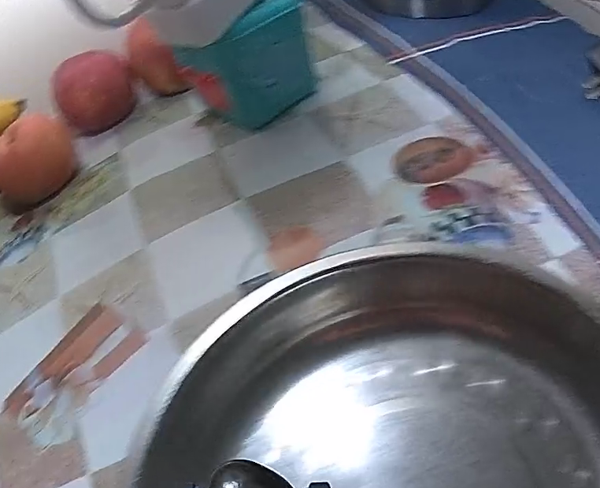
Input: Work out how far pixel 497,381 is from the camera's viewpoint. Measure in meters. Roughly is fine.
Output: Looks like 0.20 meters.
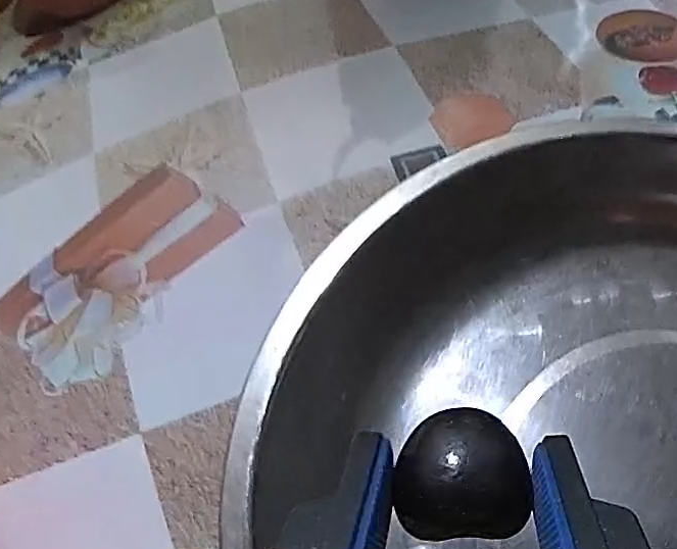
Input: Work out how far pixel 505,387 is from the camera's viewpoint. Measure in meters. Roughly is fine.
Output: Looks like 0.18 meters.
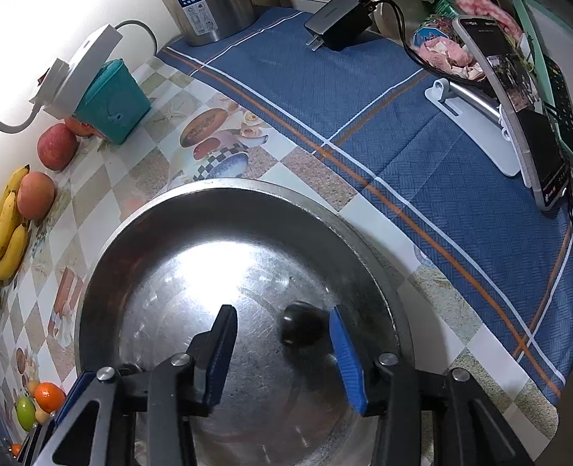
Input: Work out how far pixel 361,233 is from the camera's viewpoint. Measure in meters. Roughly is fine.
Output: Looks like 0.16 meters.
